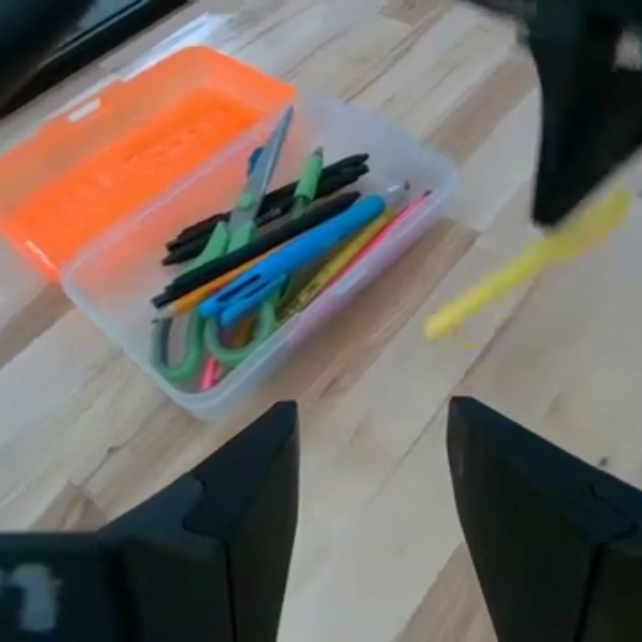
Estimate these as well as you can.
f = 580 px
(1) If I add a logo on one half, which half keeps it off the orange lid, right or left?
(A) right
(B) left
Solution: A
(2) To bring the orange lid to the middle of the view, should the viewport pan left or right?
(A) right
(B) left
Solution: B
